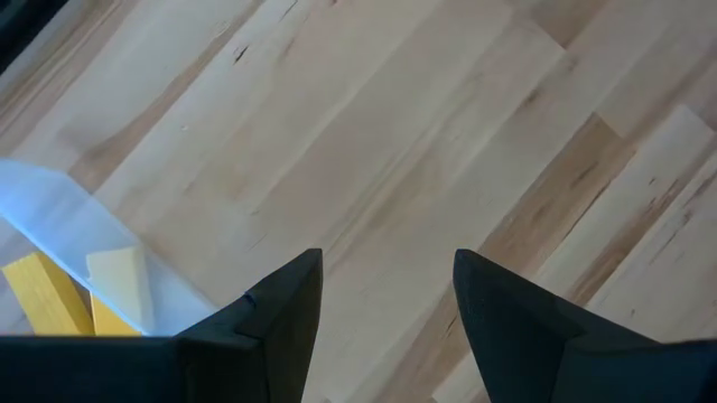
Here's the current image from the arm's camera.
In the approach direction, what's the distance between the fingertips and the small yellow block located at (x=40, y=283)? Use a full sentence.
Projected onto the approach axis, the distance from the fingertips to the small yellow block located at (x=40, y=283) comes to 9.5 centimeters.
To get the tool pointing straight at the small yellow block located at (x=40, y=283), which way do I go and by how much? Use a full sentence.
To line the gripper up with the small yellow block located at (x=40, y=283), it should move 20.8 centimeters to the left and 6.6 centimeters down.
